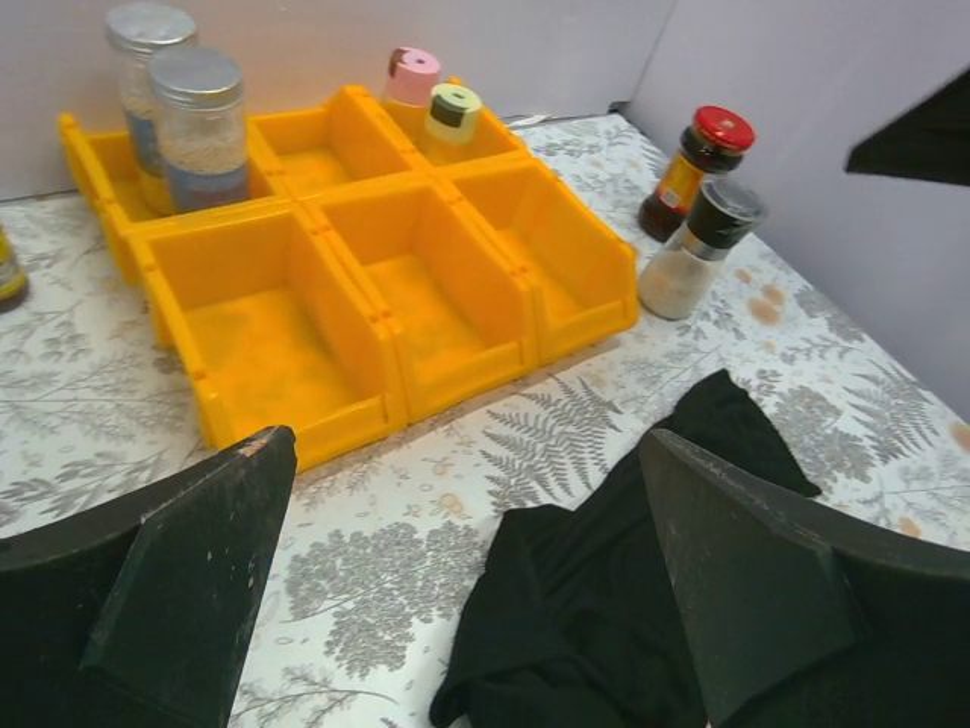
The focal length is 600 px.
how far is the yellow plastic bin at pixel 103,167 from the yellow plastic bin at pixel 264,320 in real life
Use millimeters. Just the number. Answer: 202
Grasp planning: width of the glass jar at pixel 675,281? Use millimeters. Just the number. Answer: 49
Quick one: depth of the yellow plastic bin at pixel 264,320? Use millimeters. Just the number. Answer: 458
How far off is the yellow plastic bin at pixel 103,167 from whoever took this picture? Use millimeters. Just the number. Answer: 493
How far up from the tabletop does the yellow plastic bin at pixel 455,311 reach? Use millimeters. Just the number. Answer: 78
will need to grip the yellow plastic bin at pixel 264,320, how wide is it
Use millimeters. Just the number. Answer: 117
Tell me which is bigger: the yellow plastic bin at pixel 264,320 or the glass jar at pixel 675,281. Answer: yellow plastic bin
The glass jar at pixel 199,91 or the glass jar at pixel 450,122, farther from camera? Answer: glass jar at pixel 450,122
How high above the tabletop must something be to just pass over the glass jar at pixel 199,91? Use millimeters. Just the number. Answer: 153
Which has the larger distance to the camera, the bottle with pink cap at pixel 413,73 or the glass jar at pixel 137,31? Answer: bottle with pink cap
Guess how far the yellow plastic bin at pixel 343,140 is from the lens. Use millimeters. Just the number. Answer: 579
